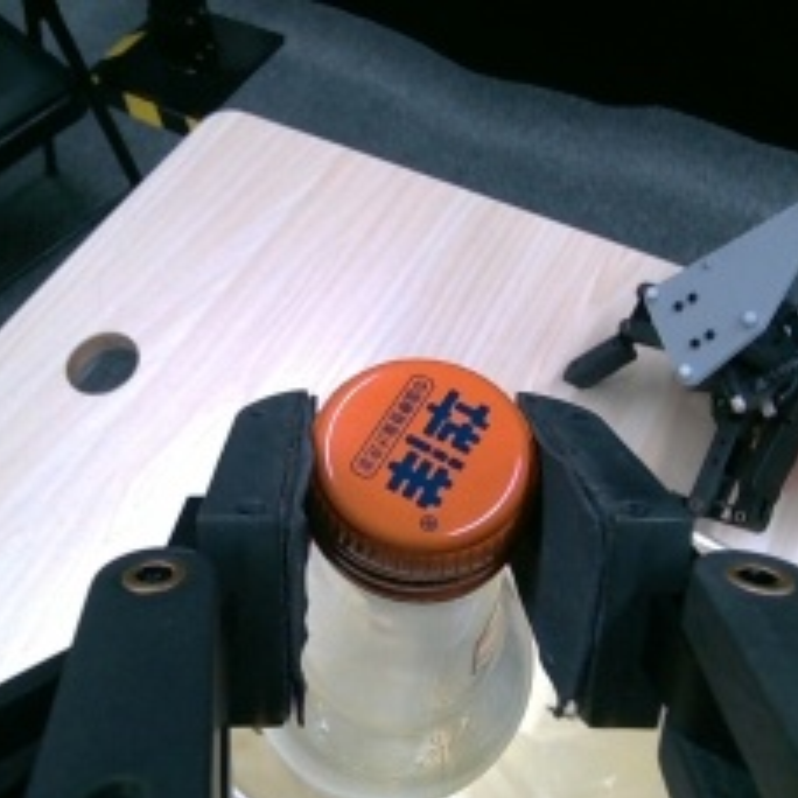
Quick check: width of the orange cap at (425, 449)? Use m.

Around 0.025 m across.

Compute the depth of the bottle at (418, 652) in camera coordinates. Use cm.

Its depth is about 11.2 cm.

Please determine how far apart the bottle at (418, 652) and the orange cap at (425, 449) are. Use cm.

Straight line: 3.7 cm.

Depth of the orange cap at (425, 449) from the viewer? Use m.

Around 0.091 m.

